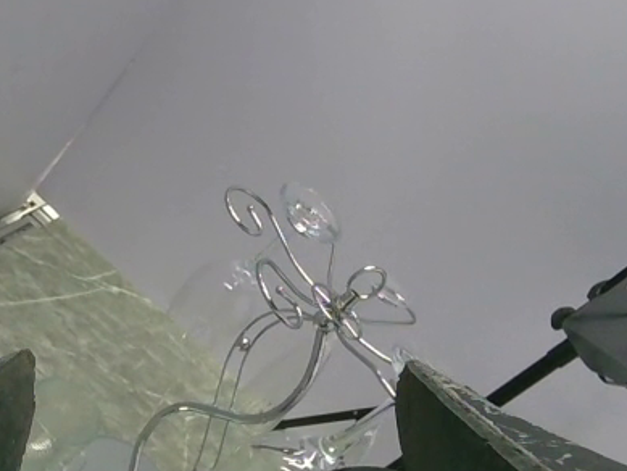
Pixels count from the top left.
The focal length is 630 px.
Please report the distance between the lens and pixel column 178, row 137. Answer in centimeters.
86.6 cm.

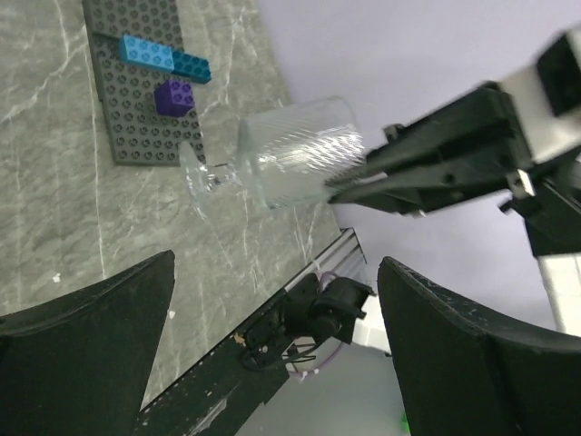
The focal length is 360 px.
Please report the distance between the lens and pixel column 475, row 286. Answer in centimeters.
69.1 cm.

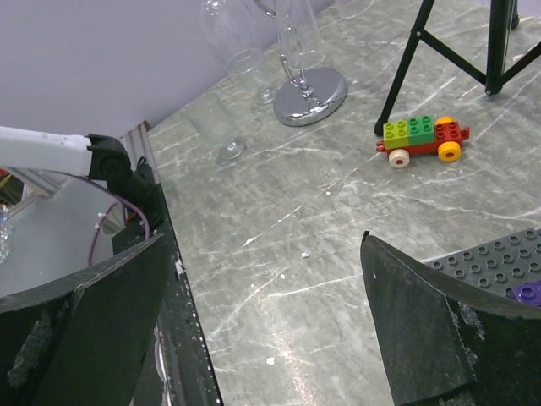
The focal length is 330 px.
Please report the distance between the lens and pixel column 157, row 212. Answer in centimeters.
63.4 cm.

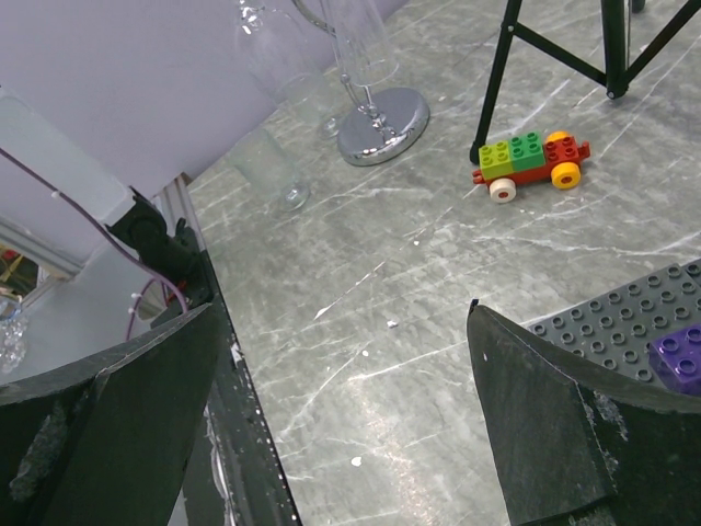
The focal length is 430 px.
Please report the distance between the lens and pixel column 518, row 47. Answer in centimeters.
61.5 cm.

